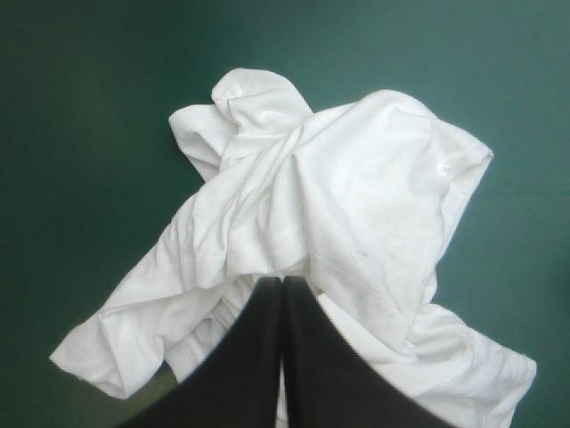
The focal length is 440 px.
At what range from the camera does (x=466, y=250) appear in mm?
314

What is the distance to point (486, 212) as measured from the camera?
0.317 m

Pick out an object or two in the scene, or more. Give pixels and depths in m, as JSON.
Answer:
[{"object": "T-shirt", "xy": [356, 205], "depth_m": 0.266}]

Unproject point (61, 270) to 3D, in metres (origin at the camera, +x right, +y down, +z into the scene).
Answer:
(-0.168, 0.060, 0.341)

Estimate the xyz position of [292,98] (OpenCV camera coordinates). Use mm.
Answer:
(8, -70, 329)

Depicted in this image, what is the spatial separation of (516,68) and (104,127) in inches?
12.59

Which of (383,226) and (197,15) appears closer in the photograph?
(383,226)

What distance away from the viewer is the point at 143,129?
352mm

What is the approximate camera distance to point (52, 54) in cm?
37.1

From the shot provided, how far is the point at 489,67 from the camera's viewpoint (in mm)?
333

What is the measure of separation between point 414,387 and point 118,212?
241mm

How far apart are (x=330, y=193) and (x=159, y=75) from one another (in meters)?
0.187

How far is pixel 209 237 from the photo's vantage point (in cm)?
27.8

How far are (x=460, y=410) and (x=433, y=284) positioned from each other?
7.9 centimetres

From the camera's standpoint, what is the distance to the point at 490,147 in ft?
1.063

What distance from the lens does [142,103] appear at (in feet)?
1.167

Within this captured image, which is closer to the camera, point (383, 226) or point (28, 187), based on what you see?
point (383, 226)

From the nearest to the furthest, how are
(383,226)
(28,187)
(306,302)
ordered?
(306,302), (383,226), (28,187)
